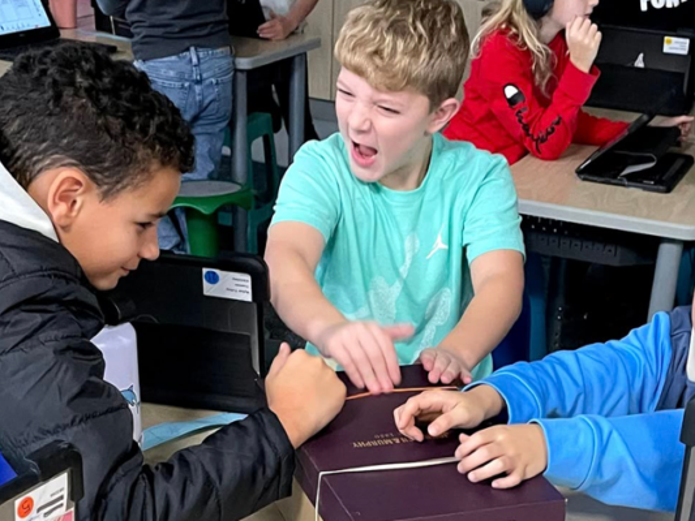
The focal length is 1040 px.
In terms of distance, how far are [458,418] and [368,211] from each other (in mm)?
612

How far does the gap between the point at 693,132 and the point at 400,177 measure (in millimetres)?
1345

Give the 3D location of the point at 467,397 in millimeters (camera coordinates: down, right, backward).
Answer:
(152, 133, -1151)

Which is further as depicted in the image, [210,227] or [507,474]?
[210,227]

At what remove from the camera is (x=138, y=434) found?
128 cm

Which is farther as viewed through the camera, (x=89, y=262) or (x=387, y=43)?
(x=387, y=43)

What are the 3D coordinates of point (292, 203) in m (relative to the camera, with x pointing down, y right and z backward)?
(-0.09, -0.08, -1.60)

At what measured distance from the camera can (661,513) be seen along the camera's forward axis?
1.19 m

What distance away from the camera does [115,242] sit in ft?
3.53

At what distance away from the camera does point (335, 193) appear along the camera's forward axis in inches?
64.5

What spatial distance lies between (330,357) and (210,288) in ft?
0.58

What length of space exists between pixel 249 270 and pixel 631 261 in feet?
3.84

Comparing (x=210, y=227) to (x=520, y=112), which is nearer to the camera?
(x=520, y=112)

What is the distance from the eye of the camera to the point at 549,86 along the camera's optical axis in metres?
2.51

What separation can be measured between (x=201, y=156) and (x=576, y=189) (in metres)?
1.44

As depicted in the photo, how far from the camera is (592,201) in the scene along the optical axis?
85.2 inches

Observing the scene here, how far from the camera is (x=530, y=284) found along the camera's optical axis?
254cm

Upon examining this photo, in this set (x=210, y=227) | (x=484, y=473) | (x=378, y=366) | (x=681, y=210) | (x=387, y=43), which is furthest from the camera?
(x=210, y=227)

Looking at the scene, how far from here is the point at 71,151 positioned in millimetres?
1016

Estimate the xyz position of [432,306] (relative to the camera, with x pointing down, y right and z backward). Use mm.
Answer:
(76, 138, -1700)

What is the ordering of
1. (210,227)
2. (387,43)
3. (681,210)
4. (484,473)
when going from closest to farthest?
(484,473), (387,43), (681,210), (210,227)

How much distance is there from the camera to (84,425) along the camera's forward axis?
0.96 metres

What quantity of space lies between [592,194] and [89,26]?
2.68 metres
